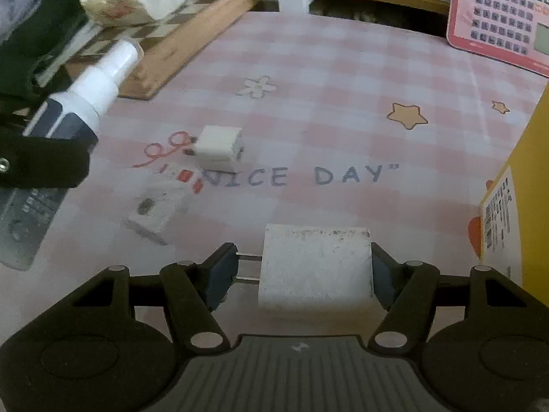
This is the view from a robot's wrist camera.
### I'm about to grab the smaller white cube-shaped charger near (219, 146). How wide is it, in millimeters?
35 millimeters

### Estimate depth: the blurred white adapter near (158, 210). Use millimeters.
190 millimeters

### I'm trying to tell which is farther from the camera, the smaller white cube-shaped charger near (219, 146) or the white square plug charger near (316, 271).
the smaller white cube-shaped charger

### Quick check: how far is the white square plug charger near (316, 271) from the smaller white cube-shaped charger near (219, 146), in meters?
0.118 meters

